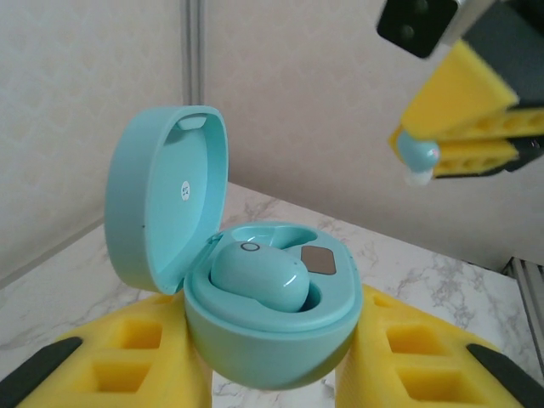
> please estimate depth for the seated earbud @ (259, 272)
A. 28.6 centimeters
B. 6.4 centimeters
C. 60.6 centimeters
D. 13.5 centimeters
B.
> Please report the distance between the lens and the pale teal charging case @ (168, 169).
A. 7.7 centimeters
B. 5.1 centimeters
A.
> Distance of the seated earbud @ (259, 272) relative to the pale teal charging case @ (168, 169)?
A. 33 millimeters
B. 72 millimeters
A.
